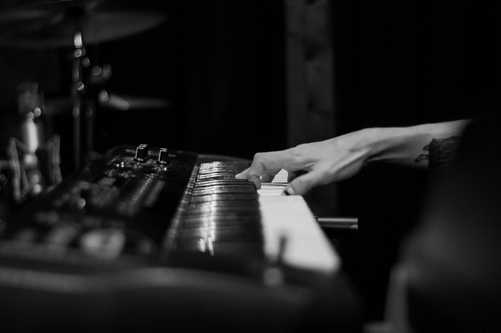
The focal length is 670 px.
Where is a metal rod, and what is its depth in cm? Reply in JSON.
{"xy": [338, 222], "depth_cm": 104.4}
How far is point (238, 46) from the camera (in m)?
2.12
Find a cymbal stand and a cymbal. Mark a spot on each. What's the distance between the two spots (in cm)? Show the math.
Cymbal stand: at (77, 94), depth: about 184.4 cm
Cymbal: at (108, 103), depth: about 194.8 cm
Gap across the image: about 6.5 cm
Depth gap = 194.8 - 184.4 = 10.4 cm
Total distance = sqrt(gap across the image^2 + depth gap^2) = sqrt(6.5^2 + 10.4^2) = 12.3 cm
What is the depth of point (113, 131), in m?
2.41
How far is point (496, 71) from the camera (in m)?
1.63
